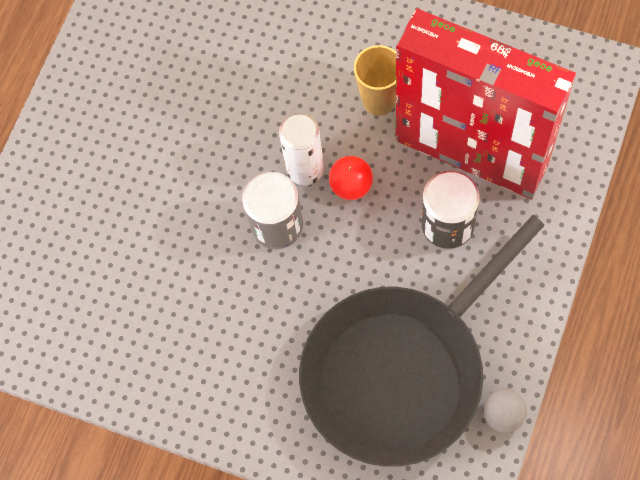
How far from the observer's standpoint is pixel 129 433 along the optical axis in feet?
5.45

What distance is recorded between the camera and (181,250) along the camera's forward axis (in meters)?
1.74

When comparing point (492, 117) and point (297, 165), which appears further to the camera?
point (297, 165)

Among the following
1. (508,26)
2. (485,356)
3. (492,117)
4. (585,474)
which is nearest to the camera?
(492,117)

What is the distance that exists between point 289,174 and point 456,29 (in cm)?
35.4

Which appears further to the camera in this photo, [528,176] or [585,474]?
[585,474]

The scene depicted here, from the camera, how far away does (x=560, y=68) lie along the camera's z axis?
1.49 m

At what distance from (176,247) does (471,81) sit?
496 mm

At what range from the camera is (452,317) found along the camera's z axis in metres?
1.65

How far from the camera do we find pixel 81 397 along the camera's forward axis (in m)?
1.68

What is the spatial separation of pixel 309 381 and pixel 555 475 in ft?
3.06

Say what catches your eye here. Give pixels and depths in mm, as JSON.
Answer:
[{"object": "cup", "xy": [377, 74], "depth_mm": 1779}]

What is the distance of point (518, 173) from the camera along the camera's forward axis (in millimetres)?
1682

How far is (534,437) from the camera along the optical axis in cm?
242.9

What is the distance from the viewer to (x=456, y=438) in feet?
5.22

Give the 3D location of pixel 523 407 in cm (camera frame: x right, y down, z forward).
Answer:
(26.1, 21.5, 159.7)

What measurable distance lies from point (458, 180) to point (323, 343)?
0.923 ft

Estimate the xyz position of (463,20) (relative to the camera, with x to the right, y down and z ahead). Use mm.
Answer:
(212, -324, 1841)
